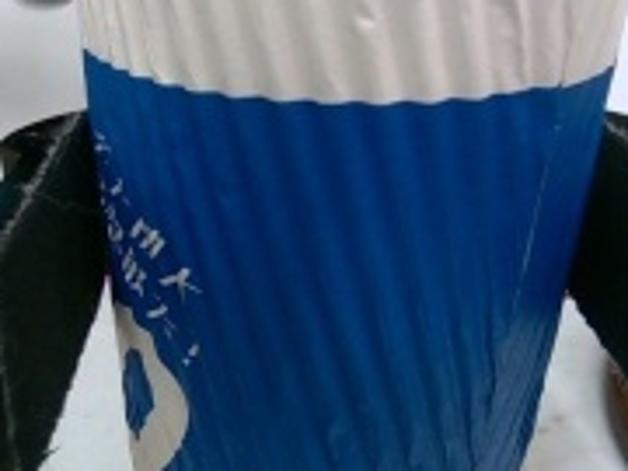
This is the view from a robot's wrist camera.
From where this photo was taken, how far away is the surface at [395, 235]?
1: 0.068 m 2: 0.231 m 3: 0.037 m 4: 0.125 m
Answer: 1
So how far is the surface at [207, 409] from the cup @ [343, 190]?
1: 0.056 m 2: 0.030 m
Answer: 2
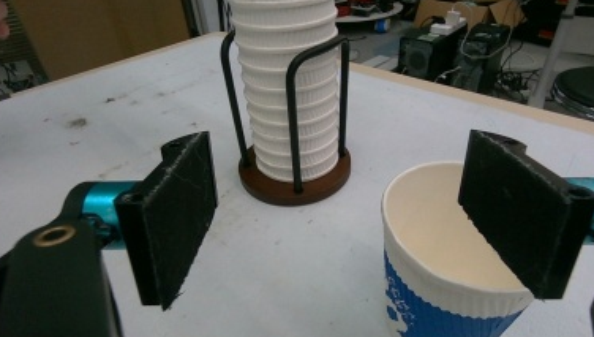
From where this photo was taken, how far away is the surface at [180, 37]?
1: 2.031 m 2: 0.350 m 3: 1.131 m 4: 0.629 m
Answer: 1
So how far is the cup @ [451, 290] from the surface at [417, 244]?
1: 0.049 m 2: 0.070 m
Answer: 2
